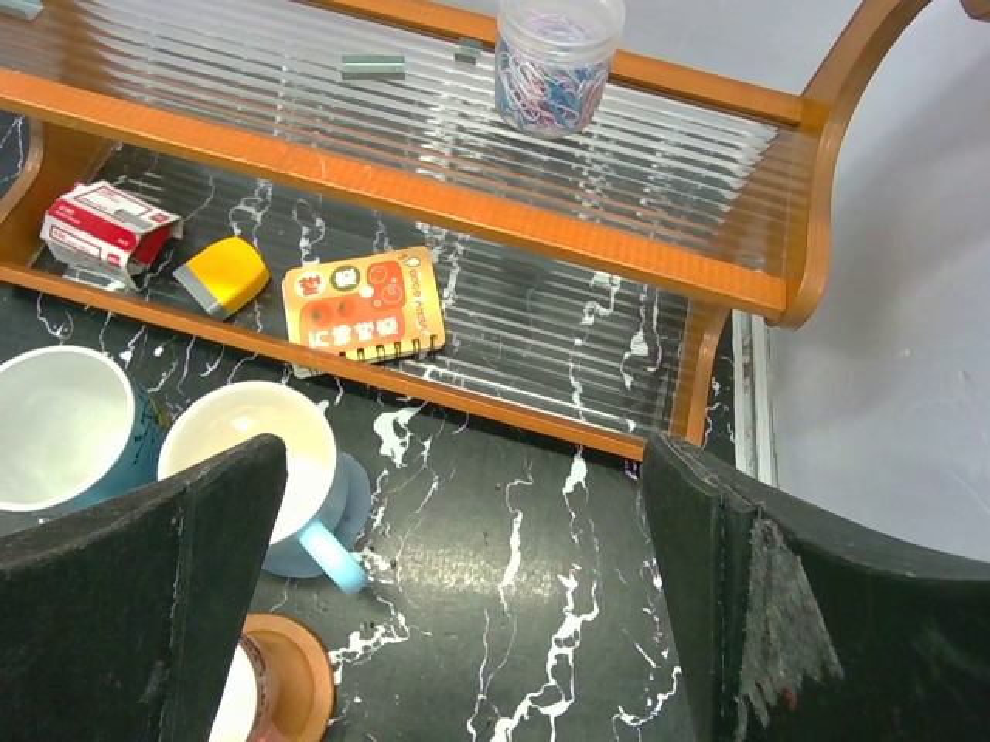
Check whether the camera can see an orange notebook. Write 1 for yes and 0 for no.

1

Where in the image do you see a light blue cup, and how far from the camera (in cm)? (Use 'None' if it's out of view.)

(313, 486), 29 cm

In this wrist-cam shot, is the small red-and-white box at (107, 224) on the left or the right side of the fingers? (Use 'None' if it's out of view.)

left

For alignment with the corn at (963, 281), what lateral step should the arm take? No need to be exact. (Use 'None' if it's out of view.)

None

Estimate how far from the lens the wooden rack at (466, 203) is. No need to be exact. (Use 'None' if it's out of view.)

about 29 cm

